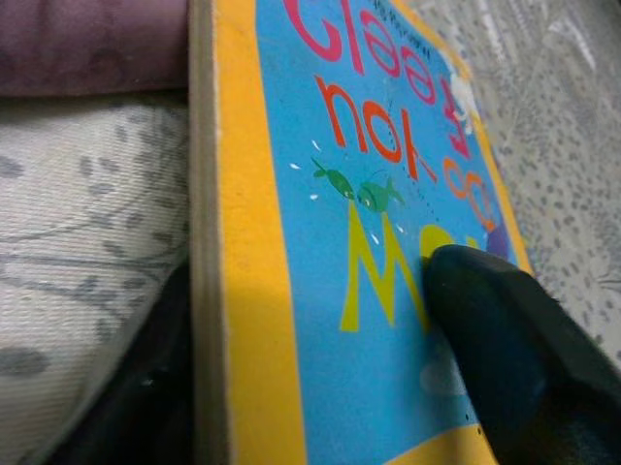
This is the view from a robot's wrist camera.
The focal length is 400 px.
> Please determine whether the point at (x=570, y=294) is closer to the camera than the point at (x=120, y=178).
No.
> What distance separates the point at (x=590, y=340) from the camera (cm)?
6.2 cm.
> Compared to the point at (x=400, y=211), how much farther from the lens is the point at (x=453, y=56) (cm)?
10.7 cm.
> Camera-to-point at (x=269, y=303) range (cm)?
6.7 cm.
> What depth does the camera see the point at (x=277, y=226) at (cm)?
7.3 cm.
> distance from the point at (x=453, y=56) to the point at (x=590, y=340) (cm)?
19.5 cm.
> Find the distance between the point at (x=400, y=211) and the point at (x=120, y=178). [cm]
7.2 cm.
